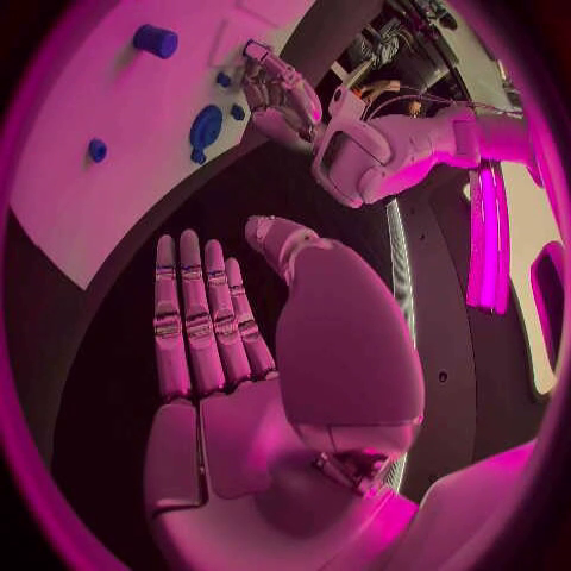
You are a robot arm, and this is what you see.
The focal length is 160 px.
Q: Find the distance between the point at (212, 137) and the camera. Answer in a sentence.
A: The image puts the point at (212, 137) at a depth of 19.5 cm.
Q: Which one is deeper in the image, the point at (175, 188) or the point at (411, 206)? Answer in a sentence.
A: Looking at the point at (411, 206) and the point at (175, 188), the one further back is the point at (411, 206).
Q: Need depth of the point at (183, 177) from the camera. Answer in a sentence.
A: Seen from the camera, the point at (183, 177) lies at a depth of 22.7 cm.
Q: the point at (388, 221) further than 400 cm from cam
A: no
